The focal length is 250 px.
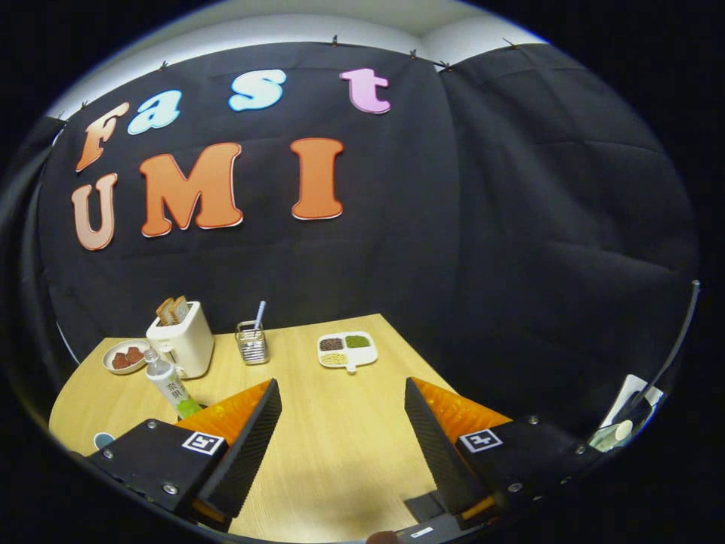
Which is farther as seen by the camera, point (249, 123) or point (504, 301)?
point (504, 301)

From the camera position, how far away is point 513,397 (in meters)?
0.69

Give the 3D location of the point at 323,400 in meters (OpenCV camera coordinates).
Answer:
(-0.077, 0.307, 0.446)

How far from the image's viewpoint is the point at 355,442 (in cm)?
33.4

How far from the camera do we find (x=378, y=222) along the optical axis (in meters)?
0.80

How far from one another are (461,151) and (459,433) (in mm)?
1023

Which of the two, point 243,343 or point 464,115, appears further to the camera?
point 464,115

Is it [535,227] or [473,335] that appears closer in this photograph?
[535,227]

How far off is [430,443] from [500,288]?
0.82 m

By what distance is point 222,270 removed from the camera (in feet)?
2.25

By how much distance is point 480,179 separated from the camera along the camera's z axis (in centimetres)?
77.3

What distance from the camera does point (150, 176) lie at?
52.4 centimetres

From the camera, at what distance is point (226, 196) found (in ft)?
2.09

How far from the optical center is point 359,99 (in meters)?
0.68

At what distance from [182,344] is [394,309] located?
70.2 cm

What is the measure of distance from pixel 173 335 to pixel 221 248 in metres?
0.35

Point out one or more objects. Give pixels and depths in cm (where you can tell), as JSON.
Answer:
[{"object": "wire mesh holder", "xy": [251, 344]}, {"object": "clear plastic bottle", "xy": [167, 384]}, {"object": "wooden table", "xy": [337, 453], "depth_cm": 30.6}, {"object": "cream toaster", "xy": [183, 344], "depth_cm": 44.0}, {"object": "white sectioned dish", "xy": [348, 350], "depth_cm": 61.0}, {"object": "white plate", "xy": [124, 355]}]

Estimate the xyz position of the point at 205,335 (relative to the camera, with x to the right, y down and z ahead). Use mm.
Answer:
(-447, 204, 582)
